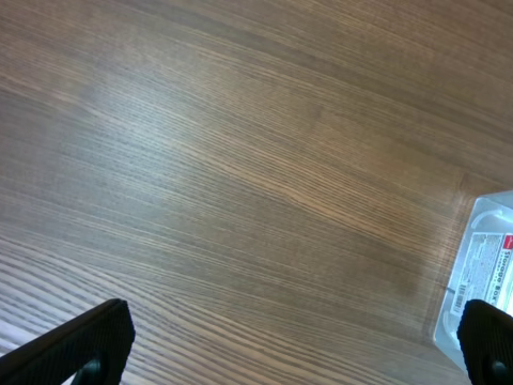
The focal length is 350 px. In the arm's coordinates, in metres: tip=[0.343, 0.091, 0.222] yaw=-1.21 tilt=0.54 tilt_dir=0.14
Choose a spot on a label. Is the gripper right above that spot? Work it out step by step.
Label: pixel (492, 245)
Spot straight below the gripper: (264, 245)
Gap right in the image: about 0.194 m
Gap up in the image: about 0.005 m
Image right, in the arm's axes = (cos(yaw), sin(yaw)) = (cos(-1.21), sin(-1.21)) = (0.353, -0.936)
Image up, in the arm's axes = (-sin(yaw), cos(yaw)) = (0.936, 0.353)
Move = gap right * image right + gap up * image up = 0.194 * (0.353, -0.936) + 0.005 * (0.936, 0.353) = (0.073, -0.180) m
New position = tip + move = (0.343, 0.091) + (0.073, -0.180) = (0.416, -0.089) m
Distance to move = sqrt(0.073^2 + (-0.180)^2) = 0.194 m
Lined up (within 0.02 m)? 0.194 >= 0.02, so no
